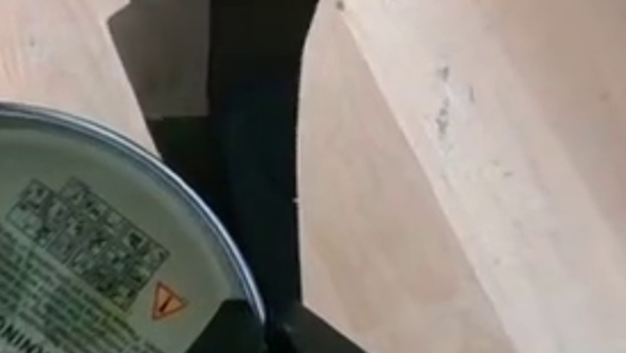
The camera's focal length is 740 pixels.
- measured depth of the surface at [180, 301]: 11.5 cm.
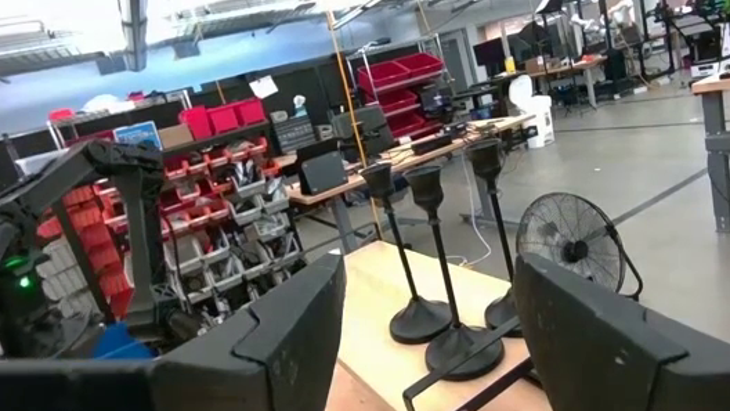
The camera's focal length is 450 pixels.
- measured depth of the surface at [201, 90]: 468.1 cm.
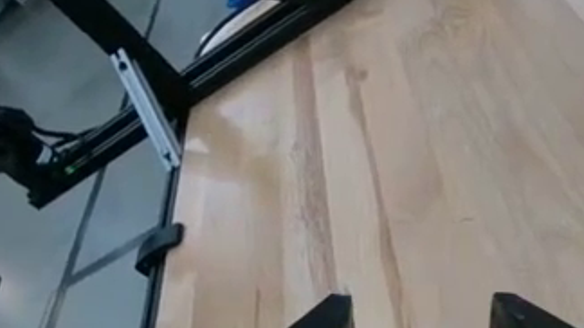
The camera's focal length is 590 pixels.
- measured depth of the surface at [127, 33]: 71.4 cm.
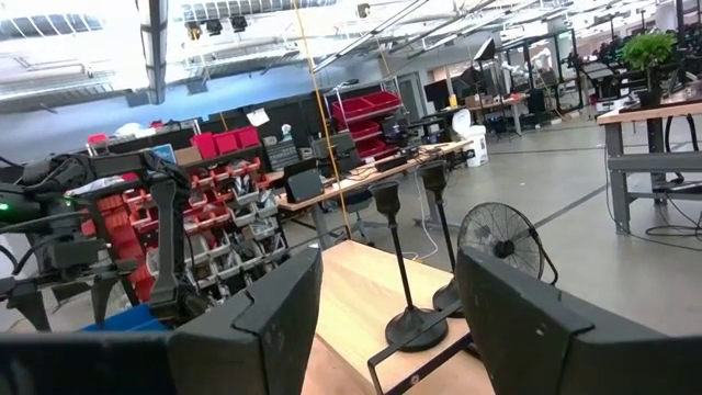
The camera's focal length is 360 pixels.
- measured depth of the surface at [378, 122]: 476.4 cm.
